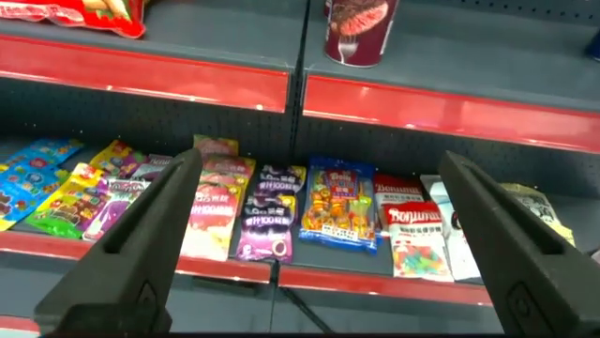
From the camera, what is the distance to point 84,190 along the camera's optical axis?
0.692 metres

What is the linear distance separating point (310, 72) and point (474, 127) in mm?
177

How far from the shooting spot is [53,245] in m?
0.645

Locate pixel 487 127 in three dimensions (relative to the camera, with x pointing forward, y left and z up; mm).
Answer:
(312, -192, 49)

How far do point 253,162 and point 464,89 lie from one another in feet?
1.757

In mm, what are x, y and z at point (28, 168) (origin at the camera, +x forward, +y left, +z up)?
(731, 655, 16)

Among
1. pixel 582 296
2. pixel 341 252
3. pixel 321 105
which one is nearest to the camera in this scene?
pixel 582 296

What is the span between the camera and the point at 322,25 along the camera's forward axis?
397mm

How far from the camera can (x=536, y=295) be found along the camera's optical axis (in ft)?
0.256

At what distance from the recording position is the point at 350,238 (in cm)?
62.6

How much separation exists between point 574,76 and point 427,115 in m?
0.222

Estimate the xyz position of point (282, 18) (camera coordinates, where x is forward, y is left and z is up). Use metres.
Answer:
(0.405, 0.023, 0.208)

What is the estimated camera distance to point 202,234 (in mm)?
618

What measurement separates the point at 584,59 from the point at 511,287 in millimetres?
504

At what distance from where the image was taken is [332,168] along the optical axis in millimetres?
742

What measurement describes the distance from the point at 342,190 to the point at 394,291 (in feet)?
0.777

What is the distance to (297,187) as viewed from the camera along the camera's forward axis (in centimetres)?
71.8

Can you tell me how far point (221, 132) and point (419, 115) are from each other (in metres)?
0.553

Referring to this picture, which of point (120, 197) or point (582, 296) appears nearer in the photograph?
point (582, 296)

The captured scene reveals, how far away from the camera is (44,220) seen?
0.640m

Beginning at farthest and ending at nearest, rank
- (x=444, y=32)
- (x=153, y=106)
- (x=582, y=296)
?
(x=153, y=106)
(x=444, y=32)
(x=582, y=296)

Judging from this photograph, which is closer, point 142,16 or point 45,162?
point 142,16

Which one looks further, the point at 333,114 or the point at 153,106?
the point at 153,106
